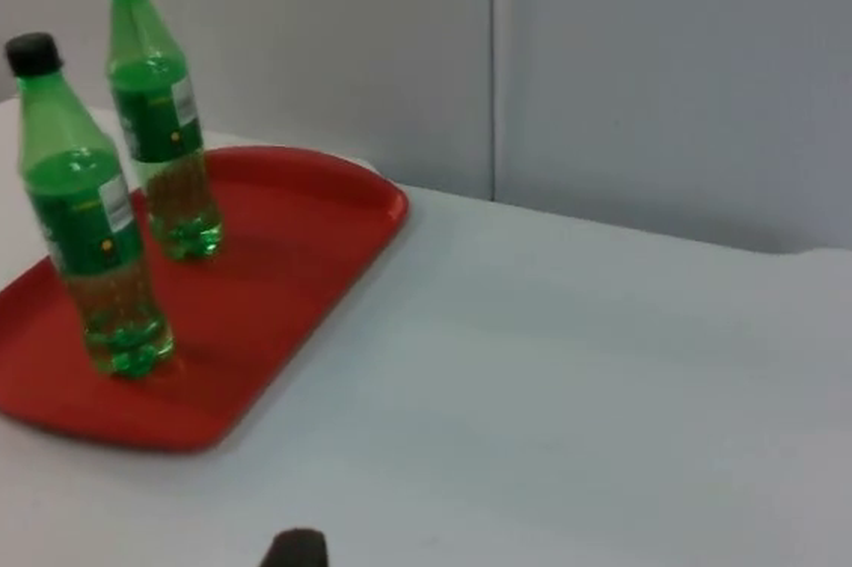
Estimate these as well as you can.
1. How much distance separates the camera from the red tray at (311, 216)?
It's roughly 83.1 centimeters from the lens.
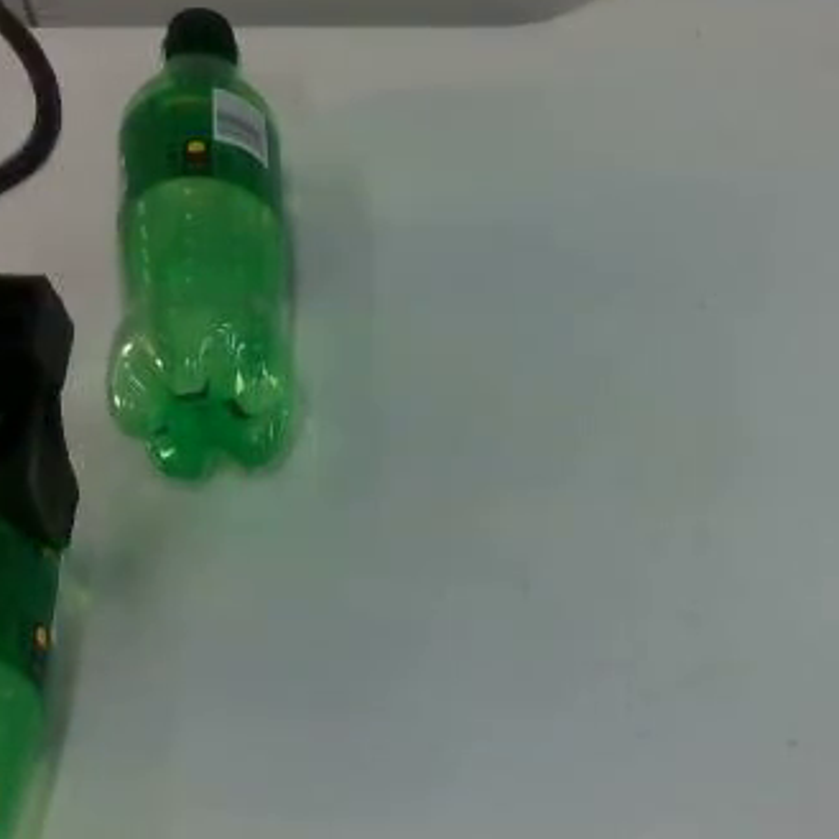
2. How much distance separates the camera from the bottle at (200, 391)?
It's roughly 51.4 centimeters from the lens.
